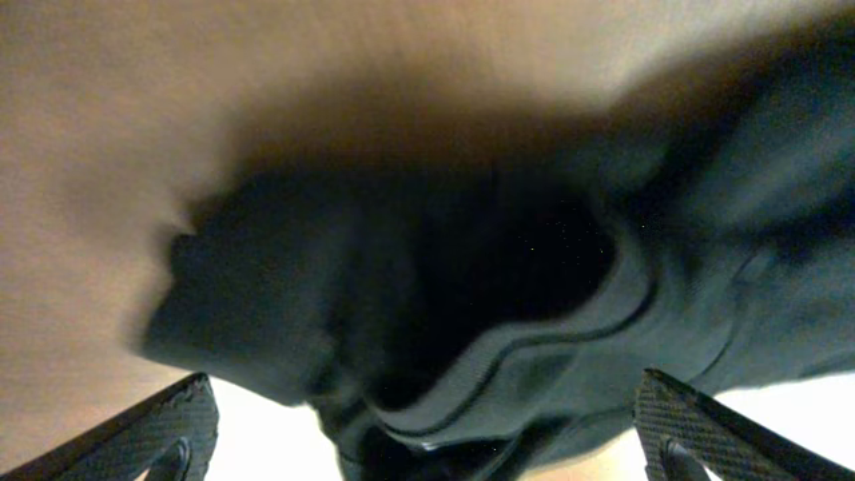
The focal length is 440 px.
the black garment near (452, 305) side relative to gripper (left/right):
Right
the black garment near (452, 305) distance along gripper axis:
8.7 cm
